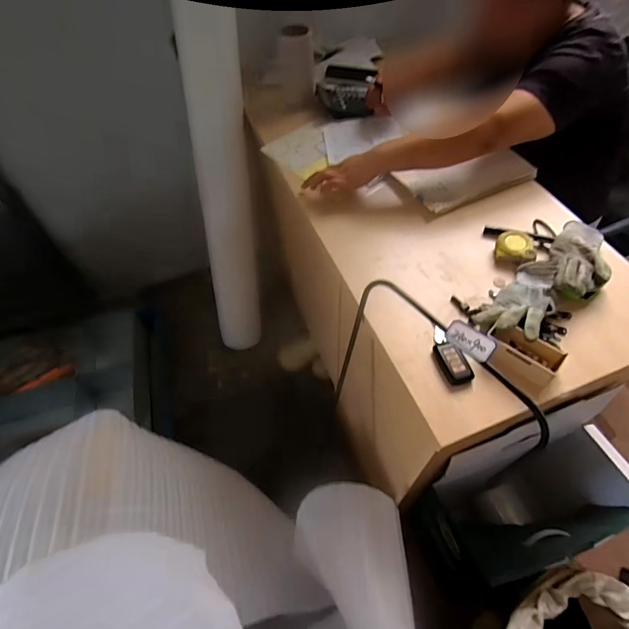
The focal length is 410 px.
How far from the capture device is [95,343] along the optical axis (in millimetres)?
1235

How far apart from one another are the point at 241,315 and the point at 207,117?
660 millimetres

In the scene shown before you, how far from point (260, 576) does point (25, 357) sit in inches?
37.32

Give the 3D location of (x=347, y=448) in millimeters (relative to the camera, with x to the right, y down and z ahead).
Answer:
(107, 437, 1330)

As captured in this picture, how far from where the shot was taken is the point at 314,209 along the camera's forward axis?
85.1 cm

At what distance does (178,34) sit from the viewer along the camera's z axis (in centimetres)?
97.6

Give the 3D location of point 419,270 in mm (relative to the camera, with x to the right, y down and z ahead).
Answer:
(193, -81, 753)

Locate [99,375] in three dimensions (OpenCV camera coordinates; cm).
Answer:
(-64.9, 18.5, 123.3)

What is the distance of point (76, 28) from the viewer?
1.257m

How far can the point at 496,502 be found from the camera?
43.97 inches

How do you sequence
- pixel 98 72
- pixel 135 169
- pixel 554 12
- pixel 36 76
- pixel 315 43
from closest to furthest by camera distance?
pixel 554 12, pixel 315 43, pixel 36 76, pixel 98 72, pixel 135 169

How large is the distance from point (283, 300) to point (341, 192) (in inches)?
25.36

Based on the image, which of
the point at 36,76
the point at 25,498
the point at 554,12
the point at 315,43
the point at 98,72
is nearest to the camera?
the point at 25,498

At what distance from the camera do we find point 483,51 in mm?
949

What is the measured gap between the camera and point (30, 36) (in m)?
1.182

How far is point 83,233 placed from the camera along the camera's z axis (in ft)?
5.078

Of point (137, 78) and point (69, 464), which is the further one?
point (137, 78)

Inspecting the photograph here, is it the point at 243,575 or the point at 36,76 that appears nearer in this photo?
the point at 243,575

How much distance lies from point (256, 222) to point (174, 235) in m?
0.636

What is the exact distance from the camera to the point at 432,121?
1066mm

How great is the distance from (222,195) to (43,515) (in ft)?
2.898

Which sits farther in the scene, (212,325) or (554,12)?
(212,325)

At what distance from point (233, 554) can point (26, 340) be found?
90.7 cm
